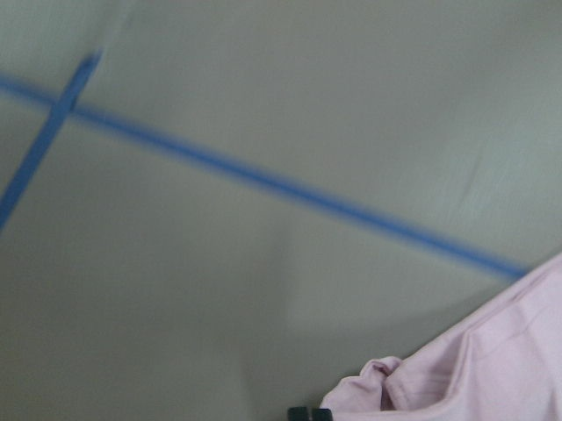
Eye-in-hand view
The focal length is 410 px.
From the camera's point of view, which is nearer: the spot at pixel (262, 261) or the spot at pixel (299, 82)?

The spot at pixel (262, 261).

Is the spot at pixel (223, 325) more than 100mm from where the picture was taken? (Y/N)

Y.

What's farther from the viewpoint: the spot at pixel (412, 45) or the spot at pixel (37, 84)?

The spot at pixel (412, 45).

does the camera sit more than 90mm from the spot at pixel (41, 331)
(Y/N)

Y.

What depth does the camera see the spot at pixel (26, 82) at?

253mm.

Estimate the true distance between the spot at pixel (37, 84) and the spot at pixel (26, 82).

6mm.

